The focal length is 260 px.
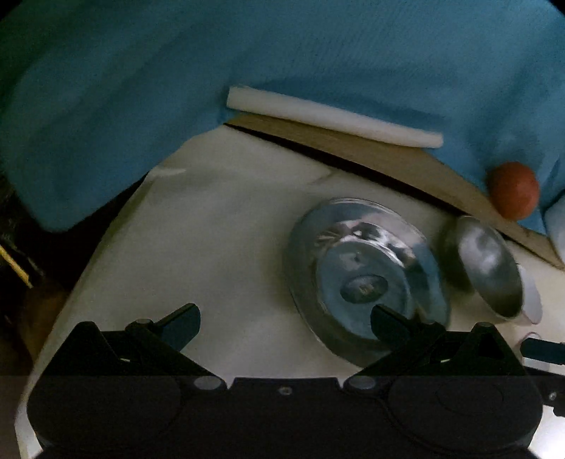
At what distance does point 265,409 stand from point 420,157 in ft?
0.898

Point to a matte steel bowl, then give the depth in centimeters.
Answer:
(489, 267), 23.5 centimeters

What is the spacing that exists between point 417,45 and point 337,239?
8.23 inches

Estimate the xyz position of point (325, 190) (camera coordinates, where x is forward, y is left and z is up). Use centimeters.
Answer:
(26.2, -3.8, 4.9)

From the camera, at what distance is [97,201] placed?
136 mm

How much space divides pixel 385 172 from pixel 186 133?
0.580 feet

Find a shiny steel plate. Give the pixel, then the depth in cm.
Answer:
(367, 279), 22.2 cm

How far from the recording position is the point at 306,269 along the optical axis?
19.9cm

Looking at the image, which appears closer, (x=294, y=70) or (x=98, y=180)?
(x=98, y=180)

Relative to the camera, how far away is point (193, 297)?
0.171 meters

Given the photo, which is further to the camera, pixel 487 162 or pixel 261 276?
pixel 487 162

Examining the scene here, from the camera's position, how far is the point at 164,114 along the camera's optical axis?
15.4cm

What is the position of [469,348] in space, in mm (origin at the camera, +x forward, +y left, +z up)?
(67, -60, -36)

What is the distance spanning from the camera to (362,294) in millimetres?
212

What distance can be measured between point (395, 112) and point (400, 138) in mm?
38

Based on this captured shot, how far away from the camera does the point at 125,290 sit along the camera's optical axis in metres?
0.149

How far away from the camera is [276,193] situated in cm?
24.6

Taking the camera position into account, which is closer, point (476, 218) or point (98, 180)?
point (98, 180)

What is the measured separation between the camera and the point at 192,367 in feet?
0.222
